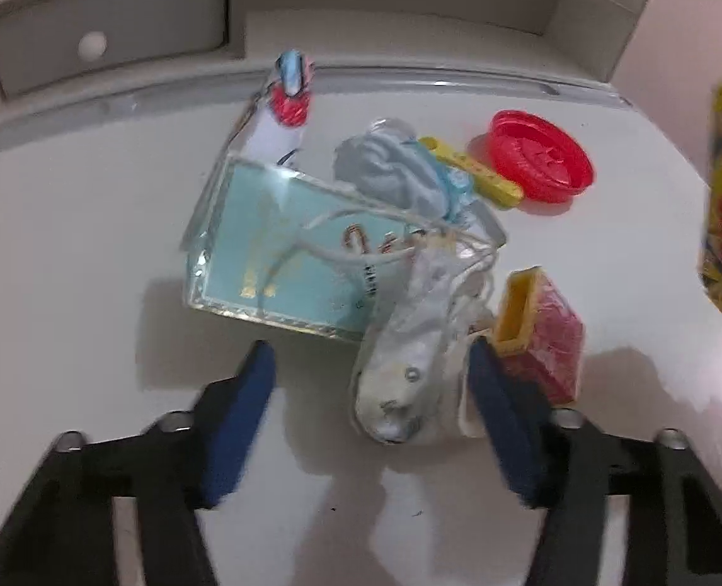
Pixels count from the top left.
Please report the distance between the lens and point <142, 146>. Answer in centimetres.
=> ~19.6 centimetres
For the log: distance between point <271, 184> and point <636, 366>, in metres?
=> ~0.206 metres
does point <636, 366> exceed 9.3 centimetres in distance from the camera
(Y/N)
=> Y
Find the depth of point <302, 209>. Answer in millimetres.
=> ~129 millimetres
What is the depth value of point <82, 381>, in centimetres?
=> ~12.6 centimetres
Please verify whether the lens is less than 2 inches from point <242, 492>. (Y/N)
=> N
